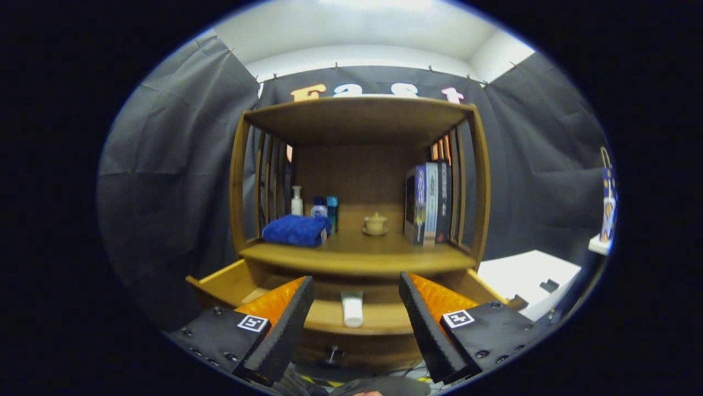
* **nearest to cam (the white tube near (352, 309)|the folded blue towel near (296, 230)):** The white tube.
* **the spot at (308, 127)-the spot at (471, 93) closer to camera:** The spot at (308, 127).
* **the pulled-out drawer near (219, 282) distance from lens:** 261 mm.
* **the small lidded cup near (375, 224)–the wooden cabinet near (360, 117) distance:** 377 mm.
